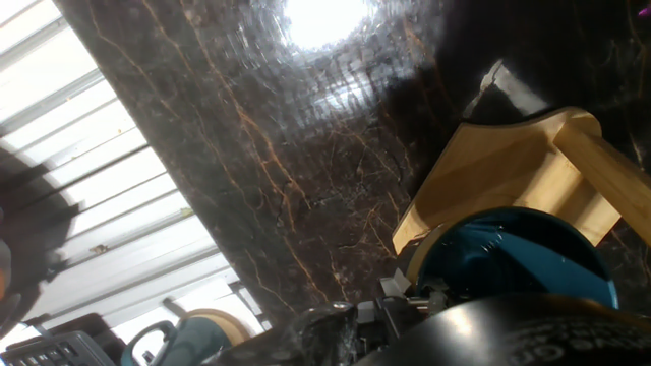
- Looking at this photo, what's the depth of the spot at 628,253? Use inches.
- Around 15.4 in.
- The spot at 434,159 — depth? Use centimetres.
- It's roughly 37.5 cm from the lens.
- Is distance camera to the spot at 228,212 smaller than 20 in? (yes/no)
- yes
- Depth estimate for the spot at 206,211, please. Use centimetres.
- The camera is 42.0 cm from the spot at 206,211.
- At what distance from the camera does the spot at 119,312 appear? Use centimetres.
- The camera is 48.6 cm from the spot at 119,312.
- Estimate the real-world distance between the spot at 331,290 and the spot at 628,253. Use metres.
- Best guess: 0.260 m.
